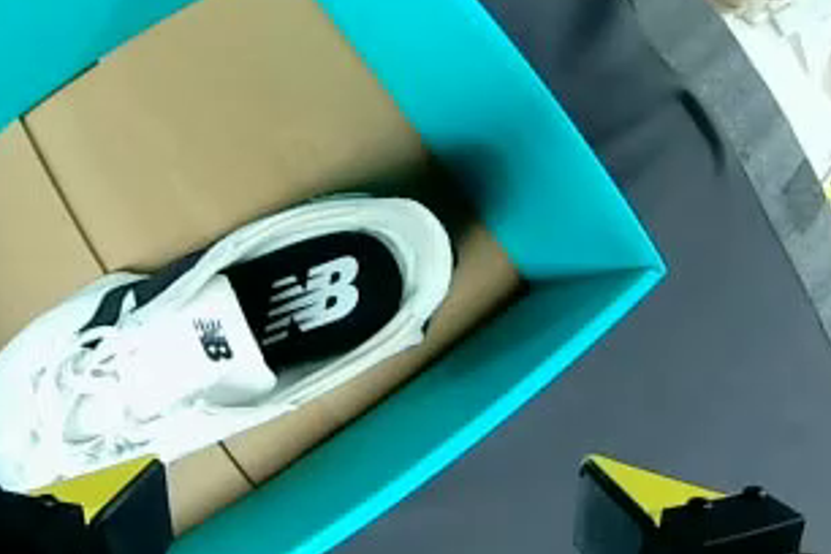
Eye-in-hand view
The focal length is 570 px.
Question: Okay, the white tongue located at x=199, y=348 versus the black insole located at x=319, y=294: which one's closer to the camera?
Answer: The white tongue.

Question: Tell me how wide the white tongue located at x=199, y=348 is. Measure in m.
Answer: Approx. 0.043 m.

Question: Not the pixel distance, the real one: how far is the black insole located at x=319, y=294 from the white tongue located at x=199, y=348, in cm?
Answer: Approx. 7.8 cm.

